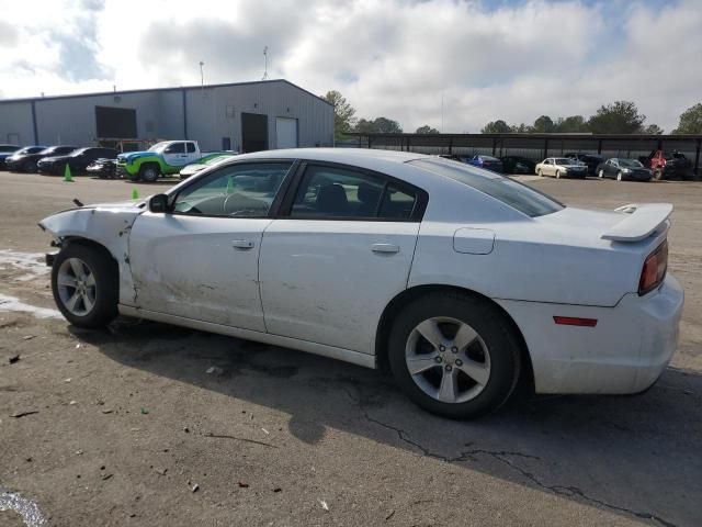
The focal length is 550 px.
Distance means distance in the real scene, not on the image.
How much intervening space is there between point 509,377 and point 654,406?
120 centimetres

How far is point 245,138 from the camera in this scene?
145 ft

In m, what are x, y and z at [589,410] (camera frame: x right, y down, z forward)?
(1.50, 0.92, 3.46)

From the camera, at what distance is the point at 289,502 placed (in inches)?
99.8

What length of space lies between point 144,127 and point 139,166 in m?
18.2

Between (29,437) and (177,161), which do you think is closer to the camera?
(29,437)

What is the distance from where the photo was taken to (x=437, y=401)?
10.7 ft

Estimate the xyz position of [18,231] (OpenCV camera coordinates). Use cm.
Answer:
(-605, -59, 996)

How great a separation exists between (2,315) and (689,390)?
566 cm

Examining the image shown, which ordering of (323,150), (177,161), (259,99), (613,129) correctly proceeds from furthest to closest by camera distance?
(613,129), (259,99), (177,161), (323,150)

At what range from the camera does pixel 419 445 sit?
302 centimetres

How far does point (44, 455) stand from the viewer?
9.39ft

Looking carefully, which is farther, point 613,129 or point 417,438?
point 613,129

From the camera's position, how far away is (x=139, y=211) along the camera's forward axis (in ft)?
14.1

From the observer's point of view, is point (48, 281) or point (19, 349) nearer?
point (19, 349)

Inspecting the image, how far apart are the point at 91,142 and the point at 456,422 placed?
142 feet

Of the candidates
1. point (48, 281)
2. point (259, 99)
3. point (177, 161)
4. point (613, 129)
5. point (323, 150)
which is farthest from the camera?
point (613, 129)

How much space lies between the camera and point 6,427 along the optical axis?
312 centimetres

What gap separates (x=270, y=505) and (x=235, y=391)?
1.22 m

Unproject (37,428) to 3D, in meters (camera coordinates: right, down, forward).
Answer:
(-1.78, 0.94, 3.12)

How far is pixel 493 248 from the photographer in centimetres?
298

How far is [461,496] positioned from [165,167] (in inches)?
1021

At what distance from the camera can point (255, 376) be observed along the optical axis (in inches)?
152
